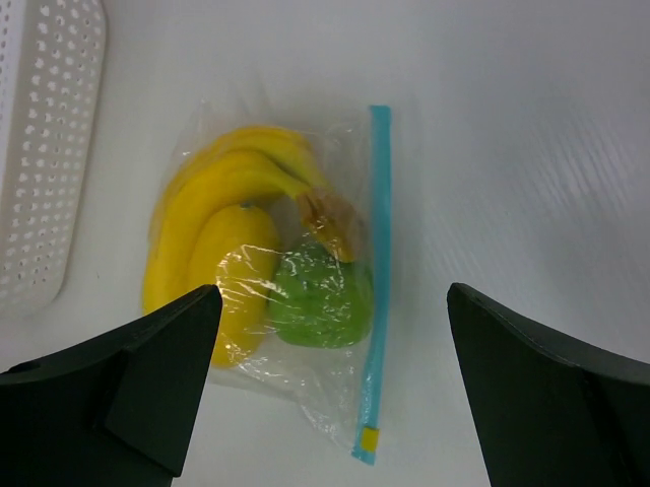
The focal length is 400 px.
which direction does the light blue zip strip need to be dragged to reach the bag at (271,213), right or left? Left
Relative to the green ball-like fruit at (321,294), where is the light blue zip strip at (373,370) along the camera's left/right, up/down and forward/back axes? Right by 0.034 m, then down by 0.057 m, then forward by 0.046 m
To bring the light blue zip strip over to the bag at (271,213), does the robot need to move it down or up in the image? Up
